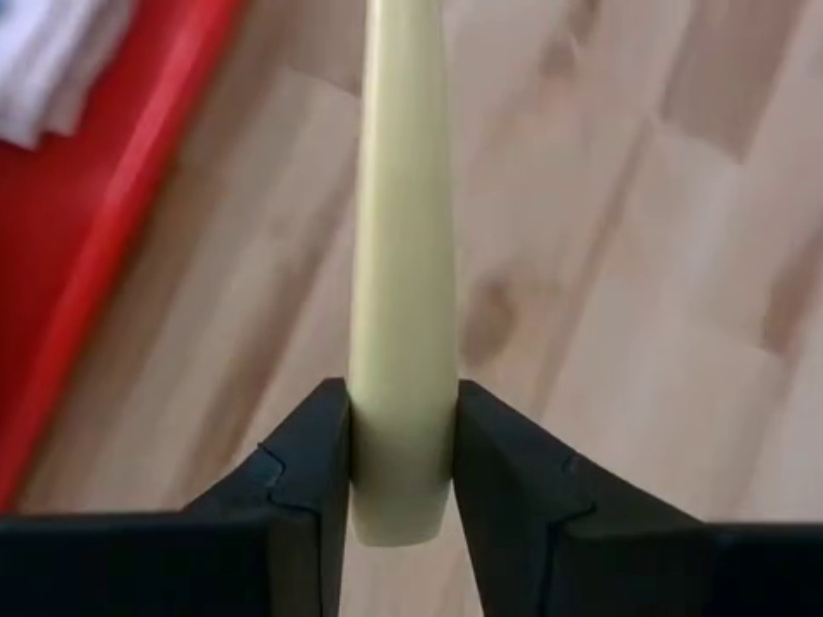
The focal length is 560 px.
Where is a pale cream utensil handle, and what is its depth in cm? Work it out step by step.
Location: (402, 379)
Endpoints: (355, 273), (453, 273)
Apparent size = 453 - 355 = 98 px
Actual size ≈ 1.6 cm
Distance from the camera = focal length · actual size / apparent size = 560 · 1.6 / 98 = 9.1 cm
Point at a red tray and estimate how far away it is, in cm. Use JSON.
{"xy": [52, 204], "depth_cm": 19.5}
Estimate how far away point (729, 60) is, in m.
0.217
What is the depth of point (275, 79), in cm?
20.5
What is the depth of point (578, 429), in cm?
20.6
